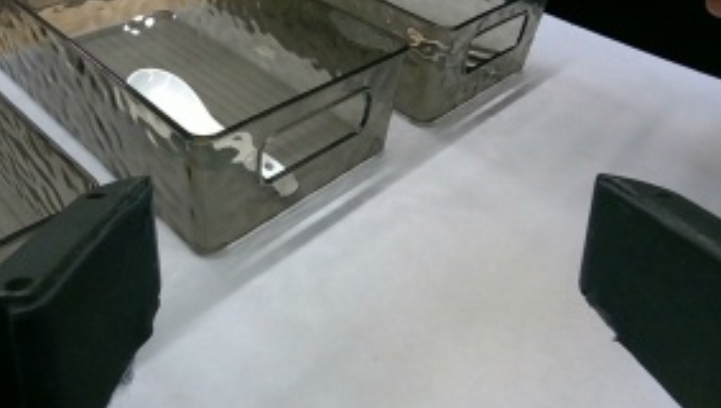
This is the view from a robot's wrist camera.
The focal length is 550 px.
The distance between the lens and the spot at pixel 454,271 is 30 cm.
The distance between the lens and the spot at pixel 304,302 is 27 cm.
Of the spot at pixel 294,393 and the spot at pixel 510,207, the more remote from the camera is the spot at pixel 510,207.
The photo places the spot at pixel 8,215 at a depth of 28 cm.
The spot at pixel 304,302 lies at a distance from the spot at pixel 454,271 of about 8 cm.
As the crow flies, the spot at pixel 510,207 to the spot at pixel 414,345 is 12 cm.
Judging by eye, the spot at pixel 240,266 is 28 cm from the camera.
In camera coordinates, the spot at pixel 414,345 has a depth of 26 cm.
